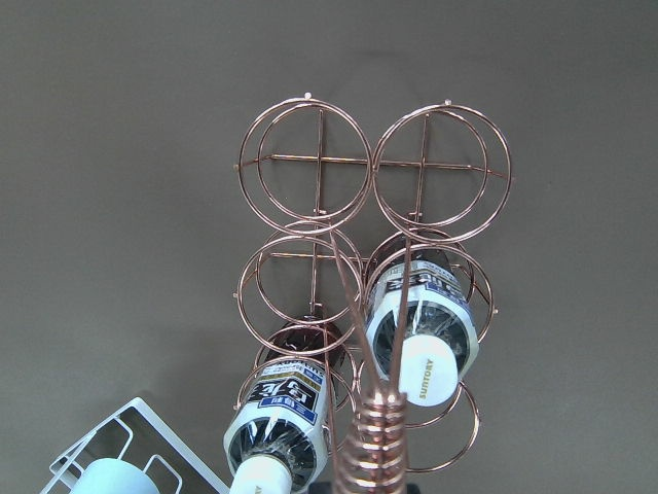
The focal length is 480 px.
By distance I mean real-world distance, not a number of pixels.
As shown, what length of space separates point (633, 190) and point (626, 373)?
0.568 ft

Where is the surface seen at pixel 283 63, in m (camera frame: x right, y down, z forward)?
(-0.038, -0.154, 0.396)

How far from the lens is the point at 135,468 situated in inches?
15.90

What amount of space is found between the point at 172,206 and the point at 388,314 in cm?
25.1

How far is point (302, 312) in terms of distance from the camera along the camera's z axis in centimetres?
45.3

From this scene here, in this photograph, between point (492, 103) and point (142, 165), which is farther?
point (142, 165)

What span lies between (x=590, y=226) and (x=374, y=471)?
0.337m

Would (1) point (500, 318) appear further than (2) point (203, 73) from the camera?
Yes

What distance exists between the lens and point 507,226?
42.1 centimetres

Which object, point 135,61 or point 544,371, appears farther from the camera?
point 544,371

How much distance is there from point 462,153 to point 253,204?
0.611 ft

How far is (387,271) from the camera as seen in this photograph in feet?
1.095

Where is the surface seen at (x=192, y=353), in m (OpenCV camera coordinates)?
(-0.134, 0.102, 0.470)

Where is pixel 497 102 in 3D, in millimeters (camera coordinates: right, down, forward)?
(138, -122, 394)

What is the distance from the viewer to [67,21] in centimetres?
39.6

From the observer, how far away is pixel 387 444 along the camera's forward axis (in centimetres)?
17.3

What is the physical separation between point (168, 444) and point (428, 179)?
0.371m

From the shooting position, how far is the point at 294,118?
1.335 feet

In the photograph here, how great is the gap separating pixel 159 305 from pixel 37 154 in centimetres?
17.3

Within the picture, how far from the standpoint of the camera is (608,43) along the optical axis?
378mm

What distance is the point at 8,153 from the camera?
1.405 feet
